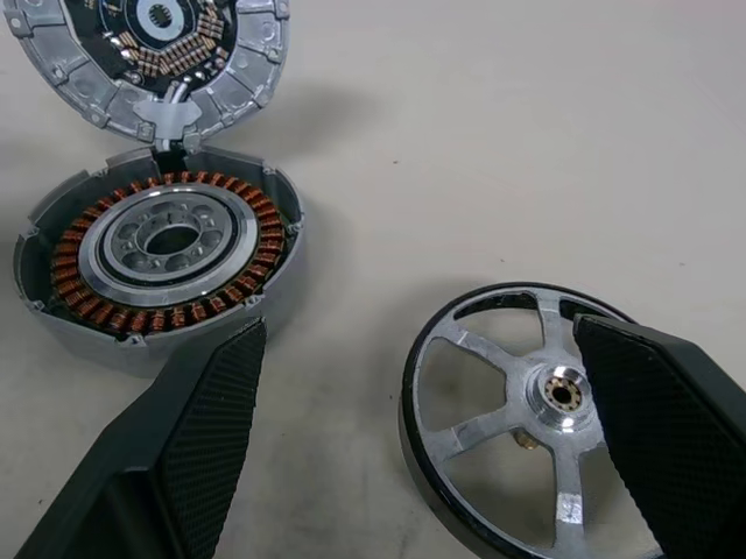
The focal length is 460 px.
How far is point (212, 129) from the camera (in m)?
0.180
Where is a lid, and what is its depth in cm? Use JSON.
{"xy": [161, 72], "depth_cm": 16.8}
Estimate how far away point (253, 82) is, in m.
0.179
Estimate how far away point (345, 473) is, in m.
0.130
